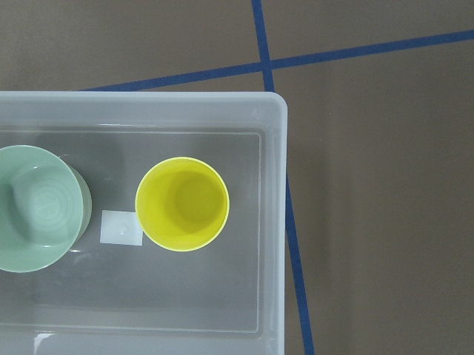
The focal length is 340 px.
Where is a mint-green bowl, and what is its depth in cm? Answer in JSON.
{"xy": [34, 210], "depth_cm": 36.6}
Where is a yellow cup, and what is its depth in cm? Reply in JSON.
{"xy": [182, 204], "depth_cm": 35.6}
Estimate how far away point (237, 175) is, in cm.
36.1
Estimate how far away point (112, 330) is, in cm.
36.1
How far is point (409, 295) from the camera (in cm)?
35.2
